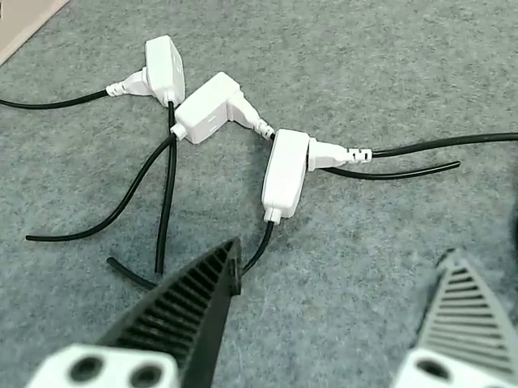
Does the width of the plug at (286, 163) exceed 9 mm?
yes
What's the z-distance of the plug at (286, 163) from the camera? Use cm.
20.9 cm.
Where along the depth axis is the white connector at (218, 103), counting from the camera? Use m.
Depth: 0.247 m.
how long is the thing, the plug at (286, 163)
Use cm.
I make the plug at (286, 163) about 5.5 cm.
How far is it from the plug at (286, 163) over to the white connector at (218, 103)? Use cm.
Close to 7.2 cm.
